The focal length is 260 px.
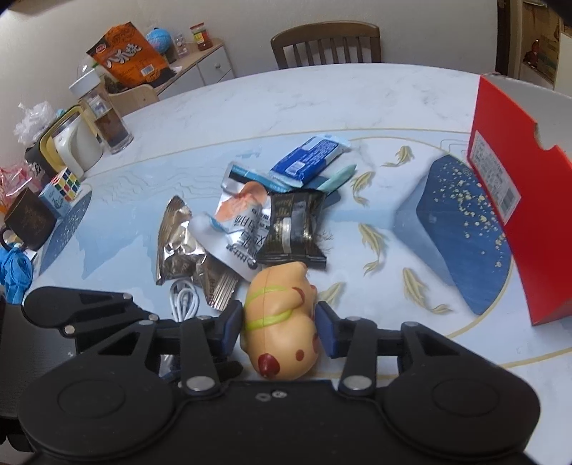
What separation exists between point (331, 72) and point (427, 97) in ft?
0.70

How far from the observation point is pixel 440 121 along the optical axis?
29.5 centimetres

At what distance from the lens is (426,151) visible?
265mm

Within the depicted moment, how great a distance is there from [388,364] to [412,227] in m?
0.12

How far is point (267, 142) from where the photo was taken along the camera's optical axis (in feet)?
1.11

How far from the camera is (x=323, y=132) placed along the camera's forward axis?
32.6 cm

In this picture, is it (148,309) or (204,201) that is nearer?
(148,309)

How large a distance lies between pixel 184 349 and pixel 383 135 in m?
0.32

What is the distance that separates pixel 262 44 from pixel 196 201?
105.9 cm

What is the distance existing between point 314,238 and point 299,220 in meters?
0.02

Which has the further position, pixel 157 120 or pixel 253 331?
pixel 157 120

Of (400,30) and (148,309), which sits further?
(400,30)

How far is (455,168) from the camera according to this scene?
0.789 feet

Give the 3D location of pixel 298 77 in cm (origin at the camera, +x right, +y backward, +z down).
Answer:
(3.8, -46.9, -34.1)

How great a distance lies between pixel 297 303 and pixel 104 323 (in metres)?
0.12

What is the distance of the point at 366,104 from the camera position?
0.35 meters

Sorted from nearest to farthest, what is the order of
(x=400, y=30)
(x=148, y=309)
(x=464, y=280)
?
1. (x=464, y=280)
2. (x=148, y=309)
3. (x=400, y=30)

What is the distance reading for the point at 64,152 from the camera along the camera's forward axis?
40.1 cm

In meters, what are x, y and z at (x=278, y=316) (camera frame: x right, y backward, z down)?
(-0.001, -0.129, 0.035)

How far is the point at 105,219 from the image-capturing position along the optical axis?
0.34 meters

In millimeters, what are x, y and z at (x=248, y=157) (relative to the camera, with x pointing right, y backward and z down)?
(-40, -328, -111)

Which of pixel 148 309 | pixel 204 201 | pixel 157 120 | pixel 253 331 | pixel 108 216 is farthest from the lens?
pixel 157 120

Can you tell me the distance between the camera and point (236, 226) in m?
0.22
